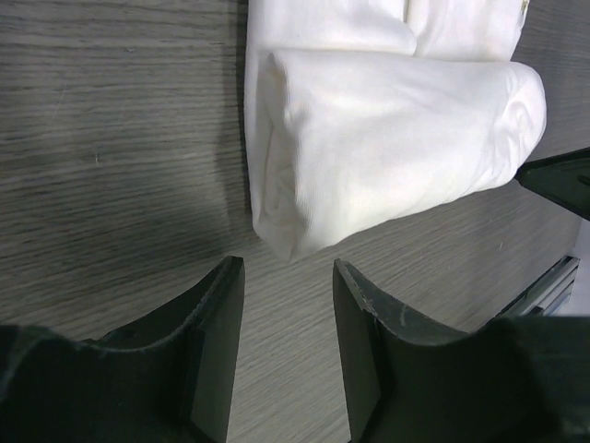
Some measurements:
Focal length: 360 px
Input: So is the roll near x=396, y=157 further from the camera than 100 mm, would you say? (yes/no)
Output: yes
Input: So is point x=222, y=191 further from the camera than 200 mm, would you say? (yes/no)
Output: no
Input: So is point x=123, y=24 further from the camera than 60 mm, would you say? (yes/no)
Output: yes
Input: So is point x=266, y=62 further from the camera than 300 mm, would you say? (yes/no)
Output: no
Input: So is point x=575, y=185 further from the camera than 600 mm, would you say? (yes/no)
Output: no
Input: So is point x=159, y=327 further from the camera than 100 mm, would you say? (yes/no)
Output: no
